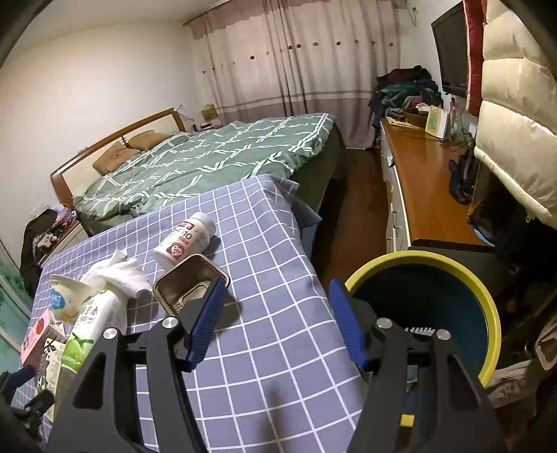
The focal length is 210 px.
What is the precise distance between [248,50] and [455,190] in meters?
3.00

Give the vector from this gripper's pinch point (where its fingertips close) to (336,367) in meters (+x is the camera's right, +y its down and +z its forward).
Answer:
(0.045, 0.070, 0.005)

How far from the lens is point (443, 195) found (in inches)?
21.74

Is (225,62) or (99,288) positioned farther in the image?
(225,62)

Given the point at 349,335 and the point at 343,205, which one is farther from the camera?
the point at 343,205

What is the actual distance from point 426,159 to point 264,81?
2.49 meters

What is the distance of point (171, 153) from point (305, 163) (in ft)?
4.43

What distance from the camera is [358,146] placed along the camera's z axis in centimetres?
251.1

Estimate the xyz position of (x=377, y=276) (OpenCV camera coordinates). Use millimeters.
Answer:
(140, 67, 268)

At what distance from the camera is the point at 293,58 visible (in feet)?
6.84

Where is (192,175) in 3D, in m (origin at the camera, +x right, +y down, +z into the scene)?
(-0.447, -0.281, 1.058)

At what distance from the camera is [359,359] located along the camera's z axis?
64 millimetres

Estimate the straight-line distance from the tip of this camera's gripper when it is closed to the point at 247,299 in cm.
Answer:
8.7

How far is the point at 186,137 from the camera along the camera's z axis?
2140 millimetres

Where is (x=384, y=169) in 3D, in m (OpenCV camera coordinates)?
(0.874, -0.476, 1.537)

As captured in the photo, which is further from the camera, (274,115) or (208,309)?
(274,115)

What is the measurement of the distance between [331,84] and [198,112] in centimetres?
206.8

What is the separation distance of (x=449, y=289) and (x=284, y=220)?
27.1 centimetres

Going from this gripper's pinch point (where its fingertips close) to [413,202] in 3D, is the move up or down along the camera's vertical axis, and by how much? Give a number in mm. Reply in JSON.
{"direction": "up", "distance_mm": 114}

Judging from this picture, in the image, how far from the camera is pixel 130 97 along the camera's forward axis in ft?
5.96

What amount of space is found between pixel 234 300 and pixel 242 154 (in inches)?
42.18

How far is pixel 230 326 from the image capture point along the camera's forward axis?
18.1 centimetres

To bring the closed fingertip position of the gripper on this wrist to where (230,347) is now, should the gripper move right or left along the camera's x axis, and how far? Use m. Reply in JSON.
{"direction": "left", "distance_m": 0.042}

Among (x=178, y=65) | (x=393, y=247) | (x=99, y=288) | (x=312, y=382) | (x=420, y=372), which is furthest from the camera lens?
(x=178, y=65)

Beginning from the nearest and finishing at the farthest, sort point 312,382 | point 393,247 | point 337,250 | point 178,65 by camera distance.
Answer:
point 312,382 < point 393,247 < point 337,250 < point 178,65

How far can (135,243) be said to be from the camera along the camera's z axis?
316 millimetres

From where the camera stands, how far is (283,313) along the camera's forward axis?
183mm
